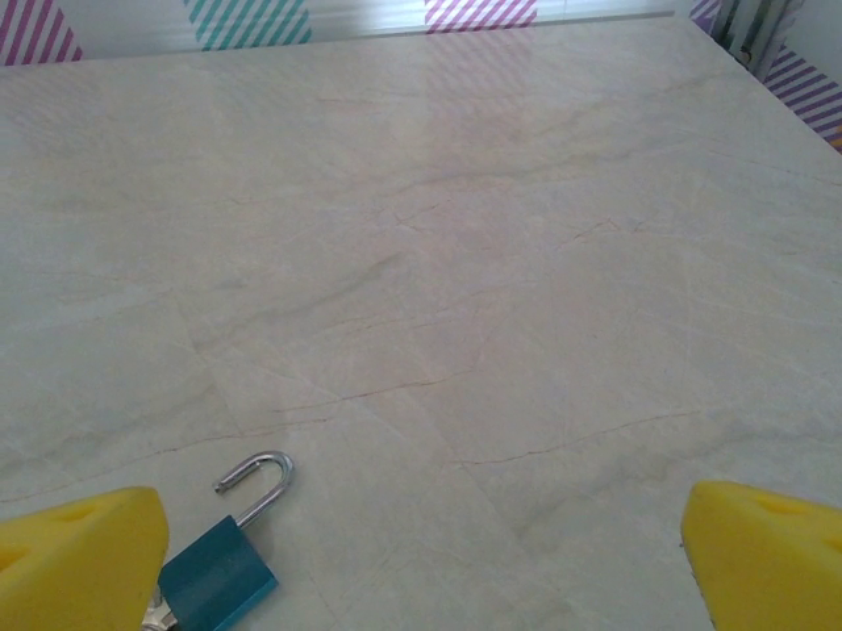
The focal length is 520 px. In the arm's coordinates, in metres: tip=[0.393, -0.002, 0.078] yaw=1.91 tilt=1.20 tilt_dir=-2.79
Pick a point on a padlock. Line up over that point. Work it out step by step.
Padlock: at (219, 573)
Where the gripper would land: (429, 606)
Error right in the image ~ -0.057 m
Error up in the image ~ 0.005 m
Image right, in the arm's axes = (cos(yaw), sin(yaw)) = (cos(1.91), sin(1.91)) = (-0.333, 0.943)
Image up, in the arm's axes = (-sin(yaw), cos(yaw)) = (-0.943, -0.333)
Move = error right * image right + error up * image up = -0.057 * (-0.333, 0.943) + 0.005 * (-0.943, -0.333) = (0.014, -0.055) m
New position = tip + move = (0.393, -0.002) + (0.014, -0.055) = (0.407, -0.057) m
Length of the move = sqrt(0.014**2 + (-0.055)**2) = 0.057 m
Already lined up (within 0.02 m)? 0.057 >= 0.02, so no
